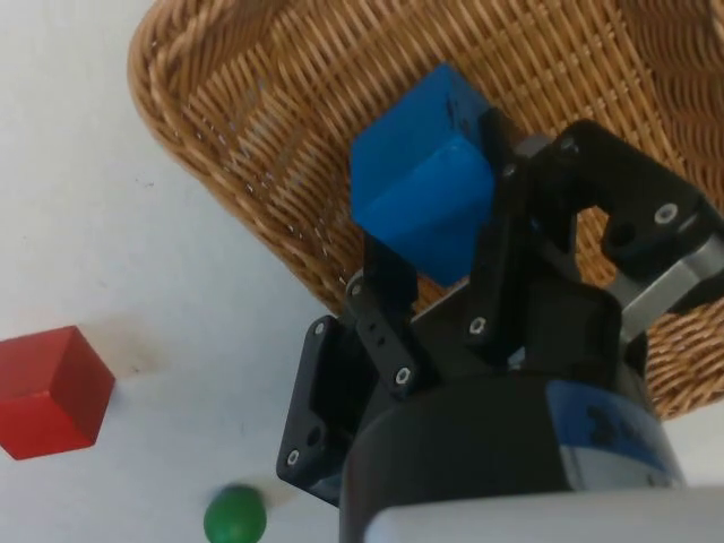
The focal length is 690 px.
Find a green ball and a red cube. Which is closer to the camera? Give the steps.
Green ball: at (234, 519), depth: about 47.6 cm
Red cube: at (57, 385), depth: about 36.2 cm
Depths: 36.2 < 47.6
Answer: red cube
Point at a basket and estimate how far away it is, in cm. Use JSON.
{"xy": [257, 91], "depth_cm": 27.4}
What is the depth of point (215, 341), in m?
0.400
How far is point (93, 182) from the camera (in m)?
0.326
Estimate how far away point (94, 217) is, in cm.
33.9
